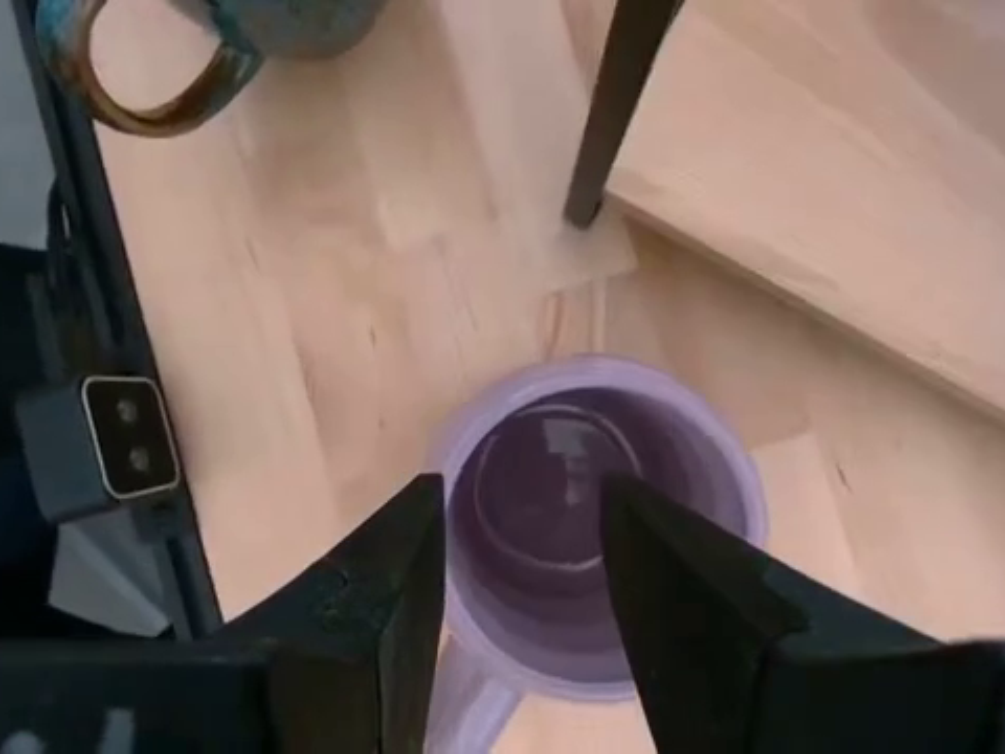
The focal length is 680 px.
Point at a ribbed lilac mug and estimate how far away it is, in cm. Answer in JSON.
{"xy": [524, 558], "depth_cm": 26.2}
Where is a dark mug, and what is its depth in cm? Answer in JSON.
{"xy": [292, 40], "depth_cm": 23.2}
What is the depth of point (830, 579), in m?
0.26
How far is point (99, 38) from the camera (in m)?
0.28
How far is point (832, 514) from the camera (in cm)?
26.0
